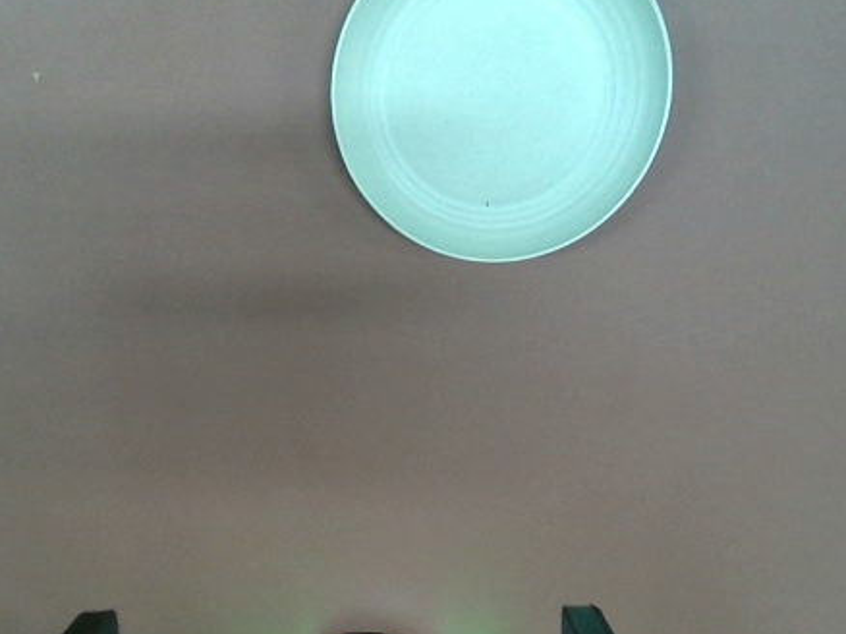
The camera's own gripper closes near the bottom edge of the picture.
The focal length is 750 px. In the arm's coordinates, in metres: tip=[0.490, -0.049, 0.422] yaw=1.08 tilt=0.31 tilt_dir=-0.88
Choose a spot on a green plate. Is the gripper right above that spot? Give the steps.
Green plate: at (505, 87)
Spot straight below the gripper: (439, 207)
Error right in the picture ≈ 0.043 m
Error up in the picture ≈ 0.083 m
Picture right, in the arm's axes = (cos(yaw), sin(yaw)) = (cos(1.08), sin(1.08)) = (0.471, 0.882)
Picture up, in the arm's axes = (-sin(yaw), cos(yaw)) = (-0.882, 0.471)
Move = error right × picture right + error up × picture up = 0.043 × (0.471, 0.882) + 0.083 × (-0.882, 0.471) = (-0.053, 0.077) m
New position = tip + move = (0.490, -0.049) + (-0.053, 0.077) = (0.437, 0.028) m
Length of the move = √((-0.053)² + 0.077²) = 0.093 m
Lined up (within 0.02 m)? 0.093 ≥ 0.02, so no
